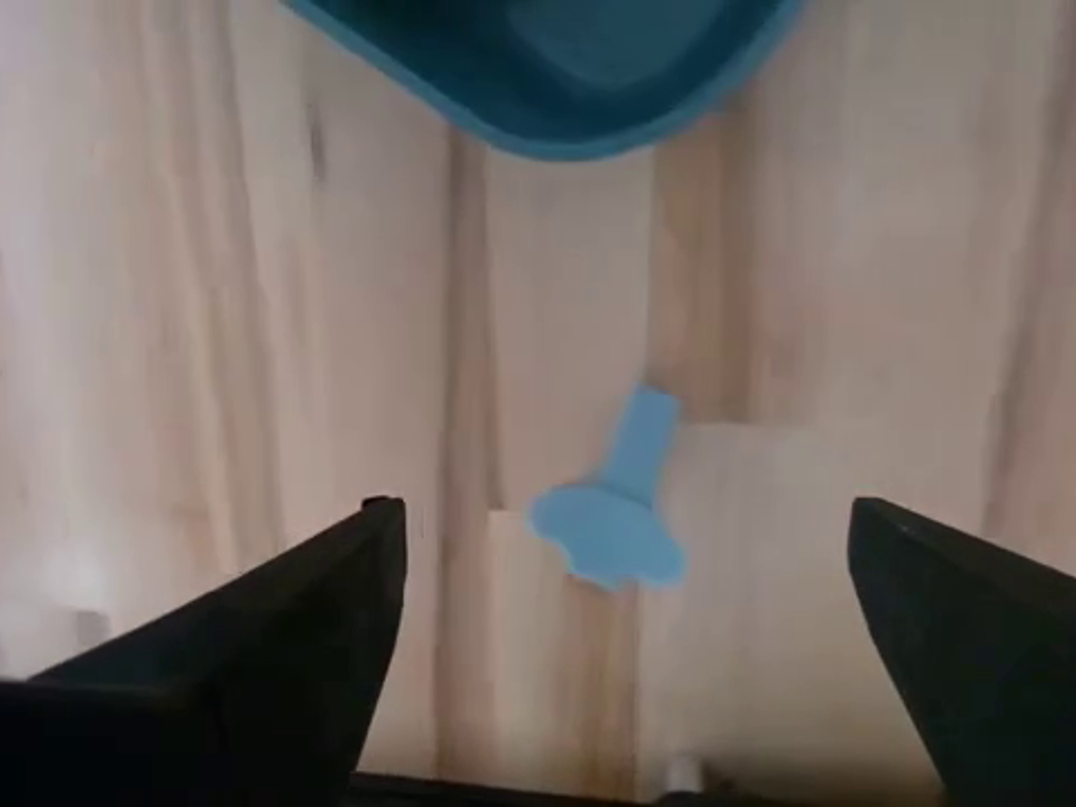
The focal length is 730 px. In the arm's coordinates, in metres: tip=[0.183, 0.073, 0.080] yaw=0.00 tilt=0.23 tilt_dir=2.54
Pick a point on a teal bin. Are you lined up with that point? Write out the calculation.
Teal bin: at (572, 79)
Spot straight below the gripper: (671, 420)
Offset right in the image ~ -0.027 m
Offset up in the image ~ 0.084 m
Image right, in the arm's axes = (cos(yaw), sin(yaw)) = (cos(0.00), sin(0.00)) = (1.000, 0.000)
Image up, in the arm's axes = (-sin(yaw), cos(yaw)) = (0.000, 1.000)
Move = offset right * image right + offset up * image up = -0.027 * (1.000, 0.000) + 0.084 * (0.000, 1.000) = (-0.027, 0.084) m
New position = tip + move = (0.183, 0.073) + (-0.027, 0.084) = (0.156, 0.157) m
Distance to move = sqrt((-0.027)**2 + 0.084**2) = 0.088 m
Lined up (within 0.02 m)? 0.088 >= 0.02, so no
